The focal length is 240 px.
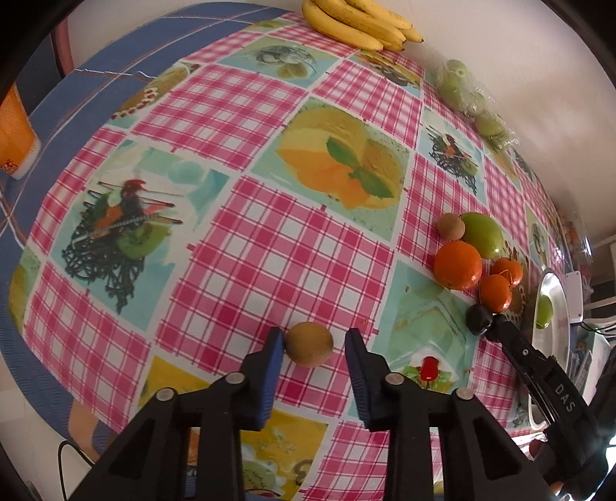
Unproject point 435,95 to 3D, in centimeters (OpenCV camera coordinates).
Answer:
(20.2, -28.8, 26.8)

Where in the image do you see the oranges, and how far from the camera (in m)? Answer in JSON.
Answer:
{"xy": [457, 265], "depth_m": 0.146}

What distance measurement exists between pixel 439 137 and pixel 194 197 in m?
0.28

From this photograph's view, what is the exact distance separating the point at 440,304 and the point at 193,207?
0.642ft

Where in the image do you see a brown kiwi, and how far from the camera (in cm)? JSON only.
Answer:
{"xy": [310, 348], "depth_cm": 11.4}

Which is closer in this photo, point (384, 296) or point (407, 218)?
point (384, 296)

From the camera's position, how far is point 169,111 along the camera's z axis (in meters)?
0.14

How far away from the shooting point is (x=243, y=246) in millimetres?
138

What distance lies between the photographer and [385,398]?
7.1 centimetres

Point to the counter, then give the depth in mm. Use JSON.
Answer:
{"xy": [239, 246], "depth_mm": 137}

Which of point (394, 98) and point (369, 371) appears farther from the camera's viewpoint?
point (394, 98)

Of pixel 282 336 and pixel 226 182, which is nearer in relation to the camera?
pixel 282 336

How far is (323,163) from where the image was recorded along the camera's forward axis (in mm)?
169

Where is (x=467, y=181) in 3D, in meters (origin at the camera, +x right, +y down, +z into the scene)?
(0.186, -0.108, 0.224)

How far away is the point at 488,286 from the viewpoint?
0.555ft

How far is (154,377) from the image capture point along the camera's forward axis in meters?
0.11

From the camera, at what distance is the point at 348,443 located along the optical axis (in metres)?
0.12

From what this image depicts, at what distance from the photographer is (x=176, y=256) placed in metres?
0.12

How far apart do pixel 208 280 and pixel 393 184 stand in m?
0.16

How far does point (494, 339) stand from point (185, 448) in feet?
0.78

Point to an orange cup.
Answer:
(15, 130)
